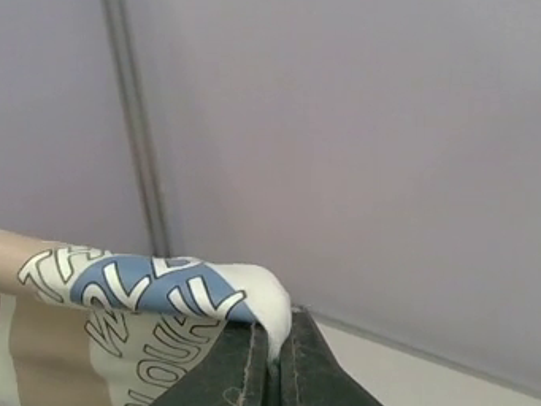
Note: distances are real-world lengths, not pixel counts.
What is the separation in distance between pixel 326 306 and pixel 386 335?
0.361ft

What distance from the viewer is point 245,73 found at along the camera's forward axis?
0.982 metres

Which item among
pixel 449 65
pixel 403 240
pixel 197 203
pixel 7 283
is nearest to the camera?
pixel 7 283

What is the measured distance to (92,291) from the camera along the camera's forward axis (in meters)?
0.146

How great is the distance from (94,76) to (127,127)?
0.351 feet

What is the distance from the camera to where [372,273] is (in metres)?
0.978

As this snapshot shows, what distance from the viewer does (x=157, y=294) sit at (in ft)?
0.452

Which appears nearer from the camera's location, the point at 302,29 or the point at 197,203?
the point at 302,29

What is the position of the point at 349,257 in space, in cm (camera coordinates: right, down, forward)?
(11.6, 8.0, 99.4)

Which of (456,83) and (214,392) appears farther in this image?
(456,83)

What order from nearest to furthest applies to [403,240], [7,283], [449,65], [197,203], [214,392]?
[214,392] → [7,283] → [449,65] → [403,240] → [197,203]

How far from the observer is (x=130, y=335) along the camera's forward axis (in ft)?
0.503

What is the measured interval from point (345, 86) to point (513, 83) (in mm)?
218

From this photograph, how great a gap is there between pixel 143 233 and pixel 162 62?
320mm

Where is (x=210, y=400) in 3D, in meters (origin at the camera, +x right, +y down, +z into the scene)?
(-0.008, 0.026, 0.090)

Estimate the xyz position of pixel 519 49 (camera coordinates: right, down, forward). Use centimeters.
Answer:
(26.4, -16.1, 72.8)

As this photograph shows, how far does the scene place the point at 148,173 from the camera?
1.195 metres

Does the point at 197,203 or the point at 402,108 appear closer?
the point at 402,108

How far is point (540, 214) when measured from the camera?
2.568ft

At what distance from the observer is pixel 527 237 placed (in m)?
0.803

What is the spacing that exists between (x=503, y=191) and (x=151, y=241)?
2.210 ft

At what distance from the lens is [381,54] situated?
0.833 metres
